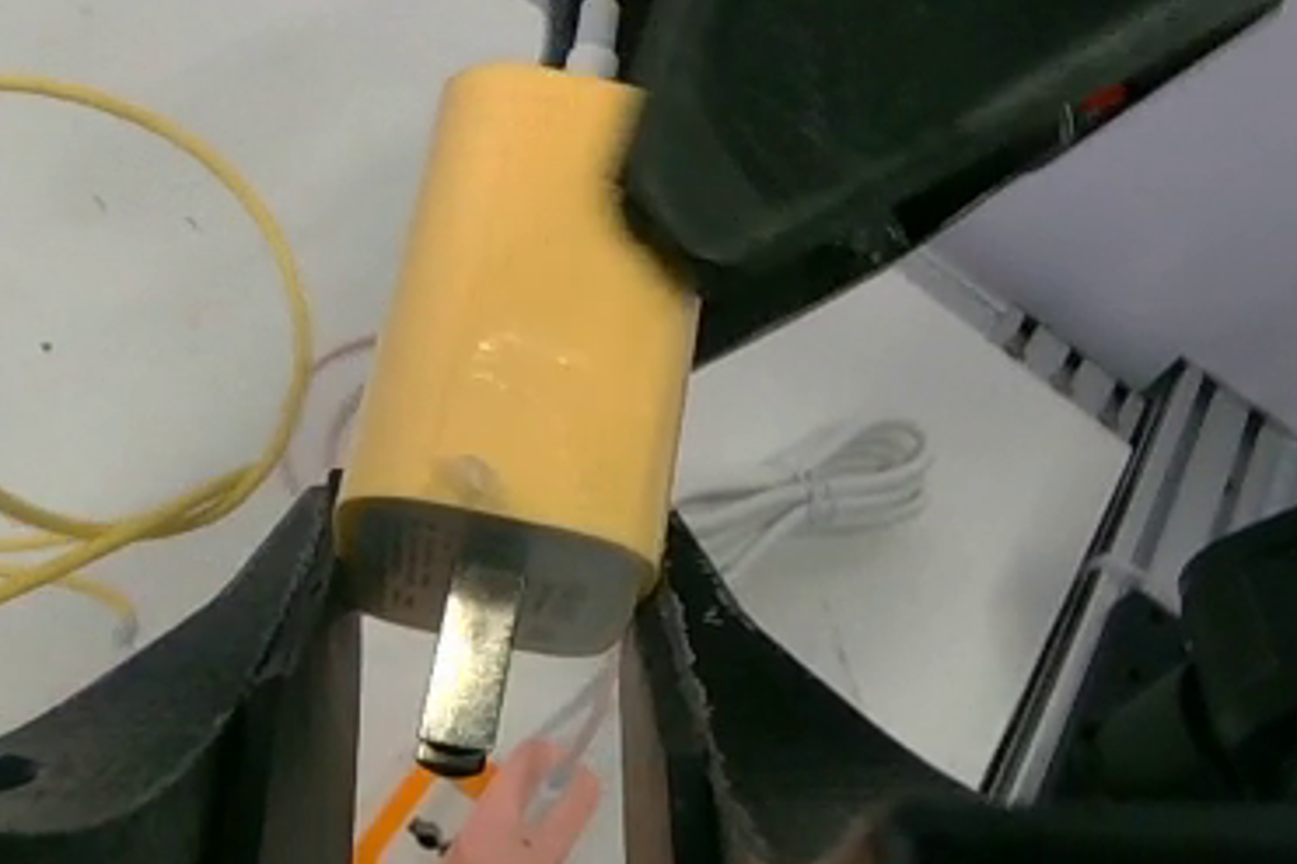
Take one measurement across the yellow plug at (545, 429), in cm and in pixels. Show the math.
Real size ≈ 2.8 cm
Opposite edges: (368, 392), (672, 457)
Size in pixels = √((672 − 368)² + (457 − 392)²) = 311 px
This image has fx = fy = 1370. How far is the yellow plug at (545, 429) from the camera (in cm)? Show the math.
Distance = focal length × real size ÷ size in pixels = 1370 × 2.8 ÷ 311 = 12.3 cm
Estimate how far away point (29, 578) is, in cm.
42.7
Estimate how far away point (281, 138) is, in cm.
60.0
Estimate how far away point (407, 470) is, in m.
0.117
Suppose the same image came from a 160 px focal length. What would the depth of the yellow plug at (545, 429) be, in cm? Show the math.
Distance = focal length × real size ÷ size in pixels = 160 × 2.8 ÷ 311 = 1.4 cm
